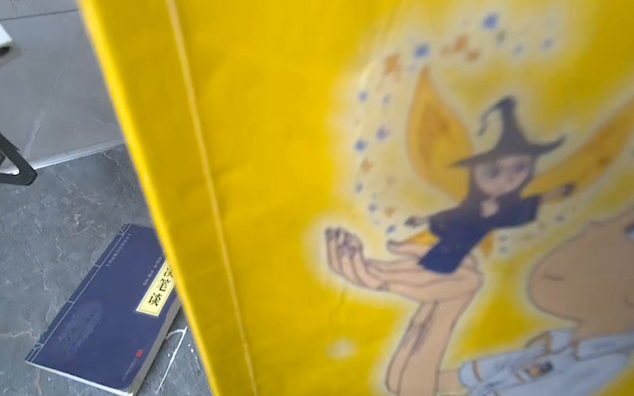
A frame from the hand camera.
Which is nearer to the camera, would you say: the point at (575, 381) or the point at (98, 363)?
The point at (575, 381).

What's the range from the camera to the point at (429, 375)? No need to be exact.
10 cm.

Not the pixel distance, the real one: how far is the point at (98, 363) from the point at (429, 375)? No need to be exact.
40 cm.

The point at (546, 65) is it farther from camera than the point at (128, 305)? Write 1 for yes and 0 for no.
0

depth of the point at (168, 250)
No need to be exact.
7 cm.

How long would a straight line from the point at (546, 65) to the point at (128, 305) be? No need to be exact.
47 cm.

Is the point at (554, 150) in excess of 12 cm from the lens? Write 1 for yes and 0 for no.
0

